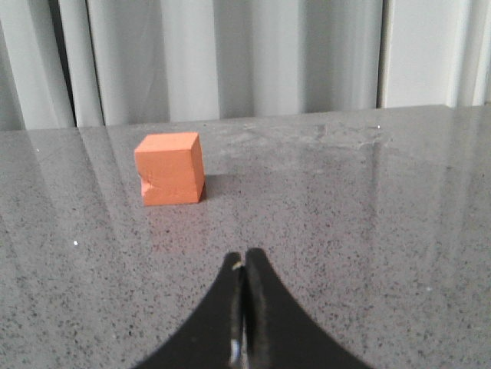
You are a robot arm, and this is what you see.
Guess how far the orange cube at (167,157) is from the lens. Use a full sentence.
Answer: The range from the camera to the orange cube at (167,157) is 38.5 cm.
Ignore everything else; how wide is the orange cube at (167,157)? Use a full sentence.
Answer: To grasp the orange cube at (167,157), the gripper must open about 7.2 cm.
